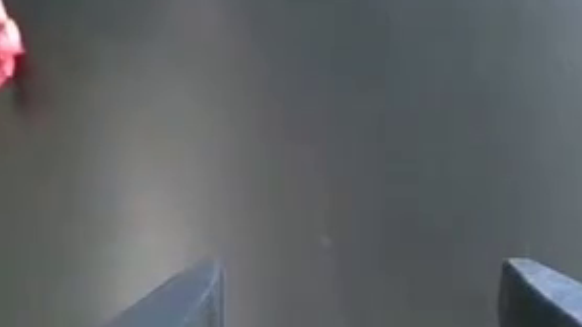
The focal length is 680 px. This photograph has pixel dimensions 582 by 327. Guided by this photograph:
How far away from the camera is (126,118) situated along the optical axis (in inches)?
16.34

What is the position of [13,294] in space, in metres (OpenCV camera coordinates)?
(-0.154, 0.073, 0.382)

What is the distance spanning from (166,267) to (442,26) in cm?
23.2

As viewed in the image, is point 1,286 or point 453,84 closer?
point 1,286

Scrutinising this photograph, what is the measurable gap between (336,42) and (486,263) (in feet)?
0.543

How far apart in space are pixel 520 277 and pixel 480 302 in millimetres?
315

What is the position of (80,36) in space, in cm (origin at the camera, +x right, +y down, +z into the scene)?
(-12.9, -7.8, 42.8)

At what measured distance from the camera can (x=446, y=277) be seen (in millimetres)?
398

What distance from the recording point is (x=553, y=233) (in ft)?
1.341

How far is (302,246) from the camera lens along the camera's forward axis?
399 mm

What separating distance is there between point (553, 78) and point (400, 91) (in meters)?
0.102

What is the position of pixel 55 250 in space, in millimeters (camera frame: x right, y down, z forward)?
(-133, 49, 390)

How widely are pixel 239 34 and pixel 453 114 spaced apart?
0.144m

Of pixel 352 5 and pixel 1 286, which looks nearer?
pixel 1 286

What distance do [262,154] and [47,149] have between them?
127 mm

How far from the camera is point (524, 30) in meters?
0.447

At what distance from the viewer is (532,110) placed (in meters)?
0.431

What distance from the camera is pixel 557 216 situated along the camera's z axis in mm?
412

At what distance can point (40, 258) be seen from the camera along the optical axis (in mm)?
389

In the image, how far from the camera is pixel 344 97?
427 mm
